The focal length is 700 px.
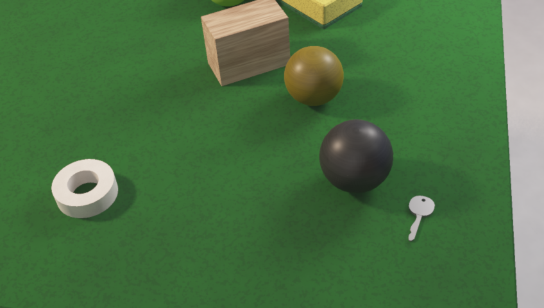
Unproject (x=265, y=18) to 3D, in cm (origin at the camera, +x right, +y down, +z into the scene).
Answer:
(-0.8, -15.4, 80.2)

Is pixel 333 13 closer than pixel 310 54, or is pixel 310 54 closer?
pixel 310 54

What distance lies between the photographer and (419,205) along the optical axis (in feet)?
2.260

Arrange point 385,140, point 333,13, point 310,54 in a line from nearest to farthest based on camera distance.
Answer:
point 385,140 < point 310,54 < point 333,13

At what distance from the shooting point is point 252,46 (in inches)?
31.85

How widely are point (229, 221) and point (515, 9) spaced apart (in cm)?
147.9

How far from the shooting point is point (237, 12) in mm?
813

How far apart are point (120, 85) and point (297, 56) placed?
8.83 inches

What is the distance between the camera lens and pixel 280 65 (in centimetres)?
84.6

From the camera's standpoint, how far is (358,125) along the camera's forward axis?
2.204ft

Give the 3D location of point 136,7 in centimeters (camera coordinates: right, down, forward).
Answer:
(-18.2, -19.8, 95.3)

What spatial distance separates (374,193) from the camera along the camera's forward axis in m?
0.706

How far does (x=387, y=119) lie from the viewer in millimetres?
778

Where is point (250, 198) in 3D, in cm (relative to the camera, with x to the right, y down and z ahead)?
(-2.2, 4.5, 71.1)

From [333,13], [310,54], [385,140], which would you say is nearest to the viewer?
[385,140]

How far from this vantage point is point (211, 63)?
0.843 metres

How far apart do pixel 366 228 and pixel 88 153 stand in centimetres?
31.3

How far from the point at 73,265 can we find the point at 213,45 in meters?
0.291

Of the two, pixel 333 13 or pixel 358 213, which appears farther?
pixel 333 13

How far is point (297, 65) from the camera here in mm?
758

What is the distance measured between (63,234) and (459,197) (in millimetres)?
392

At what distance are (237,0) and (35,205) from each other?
37.5 cm
